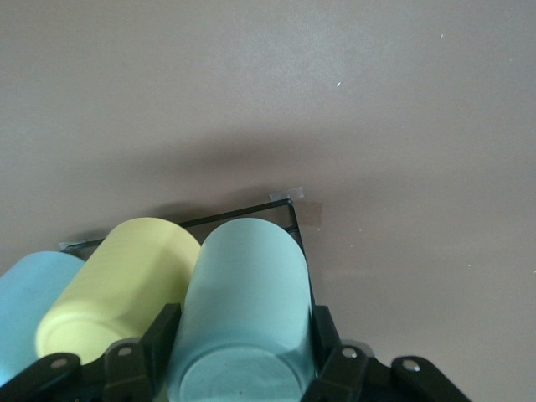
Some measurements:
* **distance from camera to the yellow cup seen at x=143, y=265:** 18 cm
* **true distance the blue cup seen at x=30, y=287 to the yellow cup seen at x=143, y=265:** 8 cm
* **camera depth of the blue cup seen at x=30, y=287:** 19 cm
